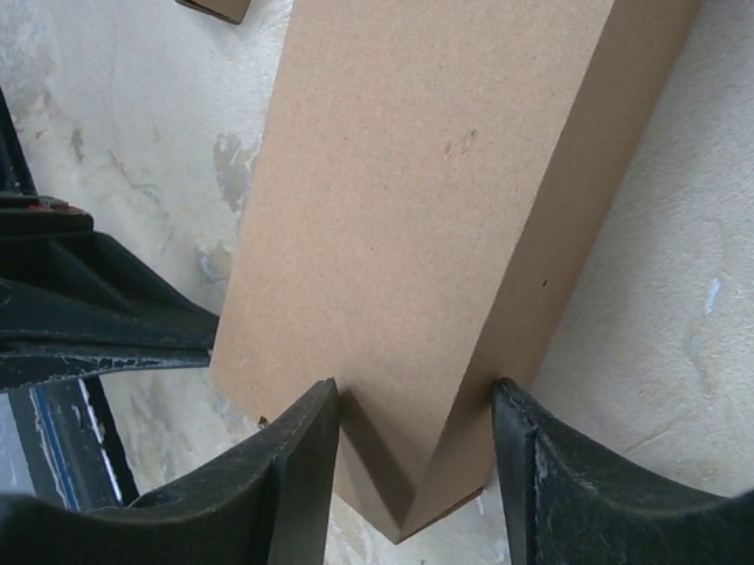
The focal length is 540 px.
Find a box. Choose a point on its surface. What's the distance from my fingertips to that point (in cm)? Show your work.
Where the fingertips would meet: at (421, 390), depth ≈ 15.0 cm
Box: at (450, 137), depth ≈ 12.3 cm
Ahead = object depth − fingertip depth = 12.3 − 15.0 = -2.7 cm
Right of the fingertips ≈ 0.7 cm
Down from the fingertips ≈ -6.1 cm
Distance = √(ahead² + right² + down²) = √((-2.7)² + 0.7² + (-6.1)²) = 6.7 cm
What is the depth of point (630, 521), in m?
0.049
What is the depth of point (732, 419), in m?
0.140
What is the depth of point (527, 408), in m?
0.116
